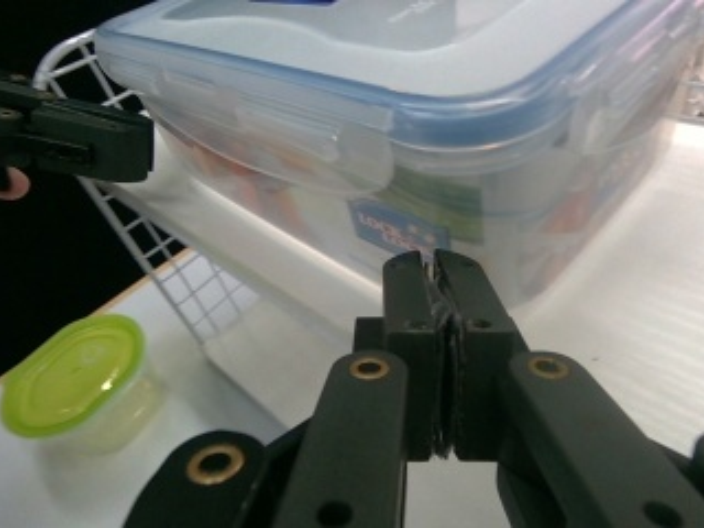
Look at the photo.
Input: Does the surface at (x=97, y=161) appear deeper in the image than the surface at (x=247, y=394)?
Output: No.
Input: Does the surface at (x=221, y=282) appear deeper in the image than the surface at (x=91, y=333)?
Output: Yes.
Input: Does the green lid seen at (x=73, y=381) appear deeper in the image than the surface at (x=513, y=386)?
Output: Yes.
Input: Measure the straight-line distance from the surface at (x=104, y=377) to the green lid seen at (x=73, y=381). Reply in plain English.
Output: Around 2.5 cm.
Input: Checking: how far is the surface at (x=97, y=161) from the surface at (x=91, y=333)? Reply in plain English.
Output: Roughly 20.8 cm.
